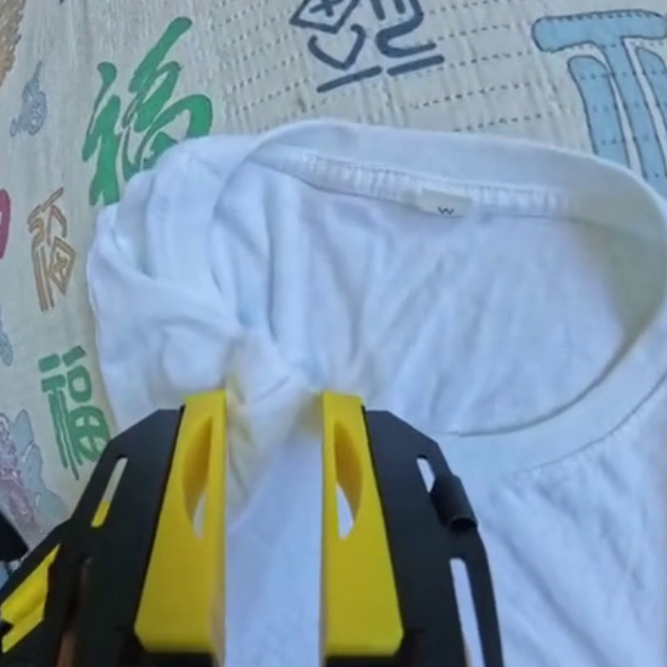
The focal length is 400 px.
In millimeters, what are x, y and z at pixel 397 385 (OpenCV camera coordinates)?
(22, 17, 137)

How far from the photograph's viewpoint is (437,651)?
2.05 inches

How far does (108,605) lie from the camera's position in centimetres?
5.1

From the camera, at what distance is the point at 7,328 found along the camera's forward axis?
10.08 inches

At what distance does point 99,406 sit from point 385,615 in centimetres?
21.6

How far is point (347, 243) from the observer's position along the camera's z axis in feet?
0.456

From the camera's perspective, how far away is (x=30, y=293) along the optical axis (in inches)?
9.20

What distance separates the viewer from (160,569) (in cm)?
6.0

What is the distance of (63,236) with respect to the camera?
0.685ft

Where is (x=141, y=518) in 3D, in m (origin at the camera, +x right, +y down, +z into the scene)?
(-0.038, 0.037, 0.070)

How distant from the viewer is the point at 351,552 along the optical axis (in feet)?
0.227

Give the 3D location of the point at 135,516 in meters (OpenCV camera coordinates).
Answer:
(-0.040, 0.037, 0.070)

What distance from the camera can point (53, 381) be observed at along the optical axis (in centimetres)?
23.5
